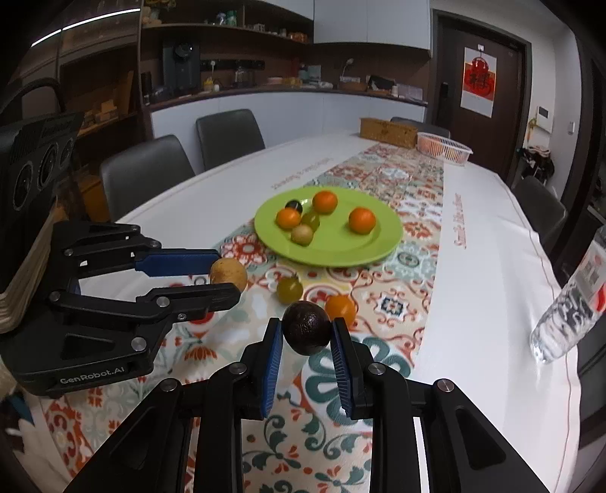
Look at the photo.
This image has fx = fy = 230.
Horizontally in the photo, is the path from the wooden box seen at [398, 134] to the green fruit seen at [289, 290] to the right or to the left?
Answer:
left
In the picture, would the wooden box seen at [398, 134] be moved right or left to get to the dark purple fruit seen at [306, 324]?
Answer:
left
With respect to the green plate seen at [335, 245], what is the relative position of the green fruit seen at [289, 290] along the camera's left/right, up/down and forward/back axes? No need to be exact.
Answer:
left: 6 centimeters, down: 5 centimeters, back: 8 centimeters
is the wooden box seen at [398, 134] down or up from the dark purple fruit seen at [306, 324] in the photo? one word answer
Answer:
up
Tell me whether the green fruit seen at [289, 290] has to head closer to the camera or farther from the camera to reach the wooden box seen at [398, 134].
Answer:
farther
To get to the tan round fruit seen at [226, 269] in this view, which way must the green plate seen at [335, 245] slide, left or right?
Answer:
left
